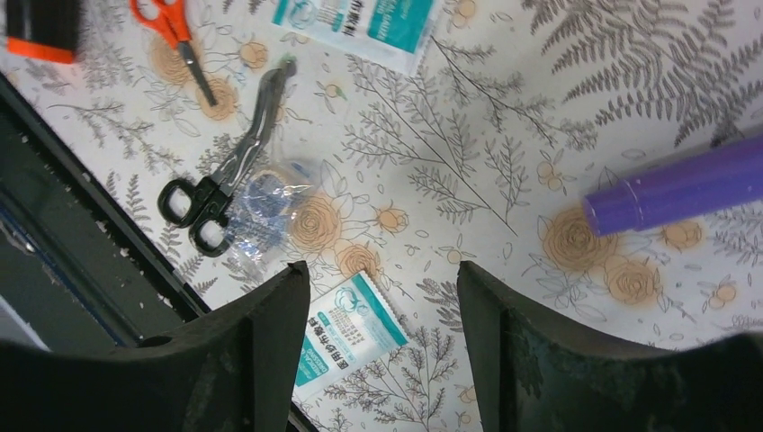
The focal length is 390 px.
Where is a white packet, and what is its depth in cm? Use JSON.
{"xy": [354, 332], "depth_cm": 27.2}
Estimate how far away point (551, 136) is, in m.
0.23
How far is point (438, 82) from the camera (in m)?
0.24
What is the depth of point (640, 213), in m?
0.20
